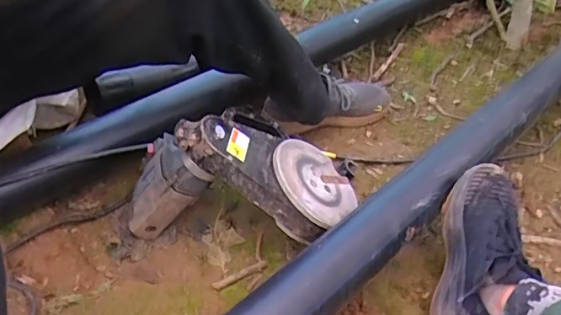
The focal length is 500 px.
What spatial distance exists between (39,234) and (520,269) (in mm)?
711

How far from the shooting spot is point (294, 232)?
2.467ft

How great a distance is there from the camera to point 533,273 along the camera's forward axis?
0.675 metres

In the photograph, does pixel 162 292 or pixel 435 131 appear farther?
pixel 435 131

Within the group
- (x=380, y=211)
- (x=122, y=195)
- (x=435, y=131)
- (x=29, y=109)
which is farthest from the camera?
(x=435, y=131)

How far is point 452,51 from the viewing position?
4.358ft

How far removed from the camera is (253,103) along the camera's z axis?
1.071m

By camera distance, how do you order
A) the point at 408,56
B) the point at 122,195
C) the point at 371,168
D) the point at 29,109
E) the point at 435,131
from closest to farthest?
the point at 29,109
the point at 122,195
the point at 371,168
the point at 435,131
the point at 408,56

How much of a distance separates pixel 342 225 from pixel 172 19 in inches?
14.00

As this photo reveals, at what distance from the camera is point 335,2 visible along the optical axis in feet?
4.771

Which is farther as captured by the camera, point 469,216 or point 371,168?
point 371,168

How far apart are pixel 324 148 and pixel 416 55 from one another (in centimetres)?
45.4

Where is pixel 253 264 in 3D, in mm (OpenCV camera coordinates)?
(-43, 168, 789)

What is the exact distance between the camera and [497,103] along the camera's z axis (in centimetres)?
103.7

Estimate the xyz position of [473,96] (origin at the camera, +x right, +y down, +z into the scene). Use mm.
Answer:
(477, -151, 1241)

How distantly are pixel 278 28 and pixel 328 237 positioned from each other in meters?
0.312

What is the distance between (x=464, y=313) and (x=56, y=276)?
599 mm

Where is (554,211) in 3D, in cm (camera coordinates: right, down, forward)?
(51.9, 10.3, 95.2)

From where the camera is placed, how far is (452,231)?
2.515 ft

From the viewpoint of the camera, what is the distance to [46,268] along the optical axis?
768mm

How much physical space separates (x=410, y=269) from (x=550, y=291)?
233 mm

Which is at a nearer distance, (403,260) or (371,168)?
(403,260)

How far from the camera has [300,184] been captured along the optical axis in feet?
2.499
